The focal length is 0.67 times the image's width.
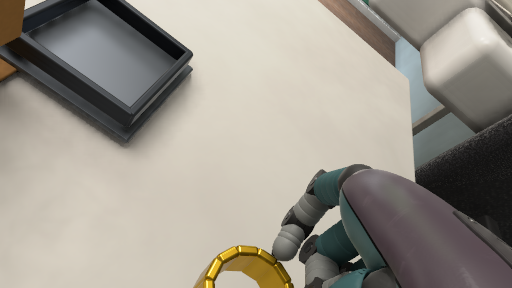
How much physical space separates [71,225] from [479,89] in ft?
3.16

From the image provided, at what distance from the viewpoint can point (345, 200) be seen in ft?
0.41

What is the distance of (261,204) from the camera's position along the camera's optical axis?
41.4 centimetres

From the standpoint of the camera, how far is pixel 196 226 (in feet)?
1.15

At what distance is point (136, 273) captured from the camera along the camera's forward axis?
296 mm

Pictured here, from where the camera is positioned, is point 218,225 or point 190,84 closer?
point 218,225

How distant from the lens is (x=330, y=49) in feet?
2.50

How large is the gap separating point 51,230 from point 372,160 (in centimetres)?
49.7

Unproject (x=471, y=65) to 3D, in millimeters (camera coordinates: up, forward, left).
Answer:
(194, 857, -533)

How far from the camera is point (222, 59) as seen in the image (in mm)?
525

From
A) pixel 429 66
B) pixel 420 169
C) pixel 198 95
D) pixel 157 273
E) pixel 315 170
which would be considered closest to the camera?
pixel 157 273

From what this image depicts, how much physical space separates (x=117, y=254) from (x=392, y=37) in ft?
12.84

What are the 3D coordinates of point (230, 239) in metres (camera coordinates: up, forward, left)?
(-0.101, 0.365, 0.027)

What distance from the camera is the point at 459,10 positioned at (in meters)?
1.00

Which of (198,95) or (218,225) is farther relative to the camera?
(198,95)

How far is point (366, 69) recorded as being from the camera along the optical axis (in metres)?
0.81

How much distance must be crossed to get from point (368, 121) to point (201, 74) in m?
0.36

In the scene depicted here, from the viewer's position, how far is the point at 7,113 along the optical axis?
0.31 meters

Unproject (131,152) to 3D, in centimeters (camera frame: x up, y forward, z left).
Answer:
(-0.9, 35.5, 12.8)

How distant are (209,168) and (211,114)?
0.271ft

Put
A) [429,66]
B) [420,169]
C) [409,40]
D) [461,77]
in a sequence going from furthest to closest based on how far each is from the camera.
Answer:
[409,40] > [420,169] > [429,66] > [461,77]

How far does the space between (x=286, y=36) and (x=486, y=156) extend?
2.072 ft

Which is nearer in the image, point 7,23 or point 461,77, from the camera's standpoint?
point 7,23
